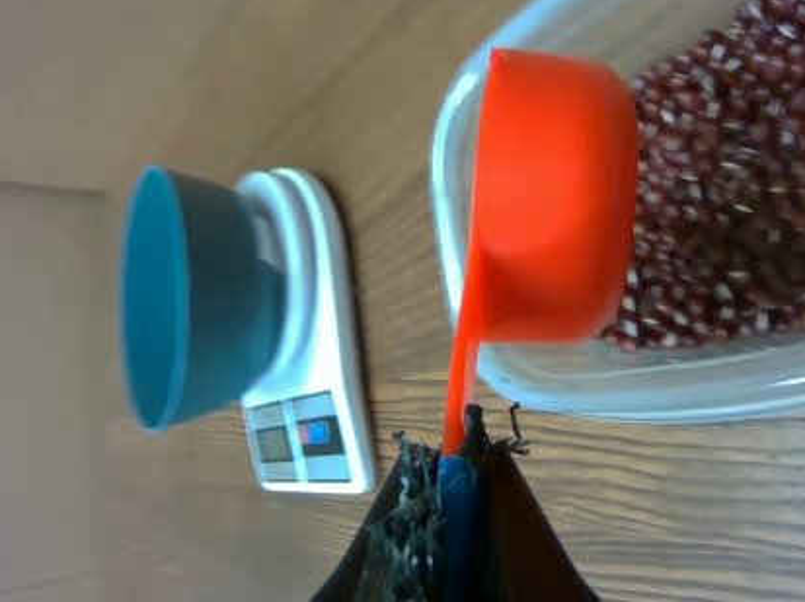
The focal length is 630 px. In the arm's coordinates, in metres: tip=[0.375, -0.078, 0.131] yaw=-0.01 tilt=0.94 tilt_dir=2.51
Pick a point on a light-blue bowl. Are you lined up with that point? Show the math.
Light-blue bowl: pixel (199, 289)
Going straight down, the gripper lands at: (706, 420)
Offset right in the picture ≈ -0.280 m
Offset up in the picture ≈ 0.028 m
Picture right, in the arm's axes = (cos(yaw), sin(yaw)) = (cos(-0.01), sin(-0.01)) = (1.000, -0.010)
Picture up, in the arm's axes = (-sin(yaw), cos(yaw)) = (0.010, 1.000)
Move = offset right · picture right + offset up · picture up = -0.280 · (1.000, -0.010) + 0.028 · (0.010, 1.000) = (-0.280, 0.031) m
New position = tip + move = (0.375, -0.078) + (-0.280, 0.031) = (0.095, -0.047) m
Distance to move = √((-0.280)² + 0.031²) = 0.282 m
Lined up (within 0.02 m)? 0.282 ≥ 0.02, so no
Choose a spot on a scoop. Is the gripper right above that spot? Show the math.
Scoop: pixel (560, 137)
Going straight down, the gripper lands at: (706, 420)
Offset right in the picture ≈ -0.002 m
Offset up in the picture ≈ 0.056 m
Picture right, in the arm's axes = (cos(yaw), sin(yaw)) = (cos(-0.01), sin(-0.01)) = (1.000, -0.010)
Picture up, in the arm's axes = (-sin(yaw), cos(yaw)) = (0.010, 1.000)
Move = offset right · picture right + offset up · picture up = -0.002 · (1.000, -0.010) + 0.056 · (0.010, 1.000) = (-0.001, 0.056) m
New position = tip + move = (0.375, -0.078) + (-0.001, 0.056) = (0.374, -0.022) m
Distance to move = √((-0.001)² + 0.056²) = 0.056 m
Lined up (within 0.02 m)? 0.056 ≥ 0.02, so no
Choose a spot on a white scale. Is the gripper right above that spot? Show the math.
White scale: pixel (305, 408)
Going straight down, the gripper lands at: (706, 420)
Offset right in the picture ≈ -0.307 m
Offset up in the picture ≈ -0.048 m
Picture right, in the arm's axes = (cos(yaw), sin(yaw)) = (cos(-0.01), sin(-0.01)) = (1.000, -0.010)
Picture up, in the arm's axes = (-sin(yaw), cos(yaw)) = (0.010, 1.000)
Move = offset right · picture right + offset up · picture up = -0.307 · (1.000, -0.010) + (-0.048) · (0.010, 1.000) = (-0.307, -0.045) m
New position = tip + move = (0.375, -0.078) + (-0.307, -0.045) = (0.068, -0.123) m
Distance to move = √((-0.307)² + (-0.045)²) = 0.310 m
Lined up (within 0.02 m)? 0.310 ≥ 0.02, so no
